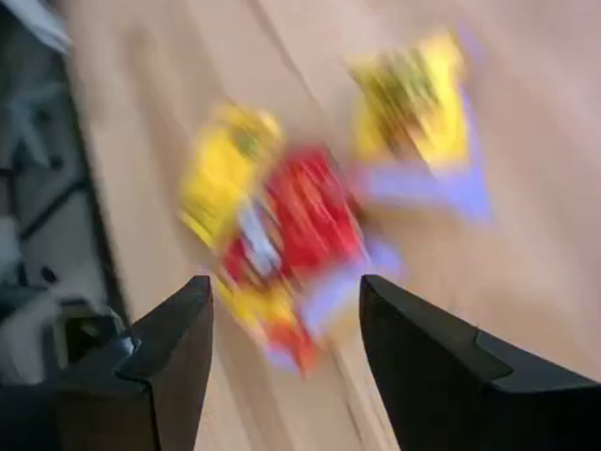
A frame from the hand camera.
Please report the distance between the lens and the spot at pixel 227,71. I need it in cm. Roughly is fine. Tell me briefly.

Close to 28 cm.

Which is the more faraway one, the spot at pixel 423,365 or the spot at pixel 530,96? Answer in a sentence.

The spot at pixel 530,96 sits farther back.

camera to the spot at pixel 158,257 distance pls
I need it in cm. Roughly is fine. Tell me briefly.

Close to 28 cm.

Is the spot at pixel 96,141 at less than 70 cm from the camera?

yes

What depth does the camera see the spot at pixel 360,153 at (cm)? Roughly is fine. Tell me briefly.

Estimated at 21 cm.

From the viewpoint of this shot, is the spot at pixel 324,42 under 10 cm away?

no

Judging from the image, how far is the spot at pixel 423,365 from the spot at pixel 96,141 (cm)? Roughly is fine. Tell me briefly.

Looks like 34 cm.

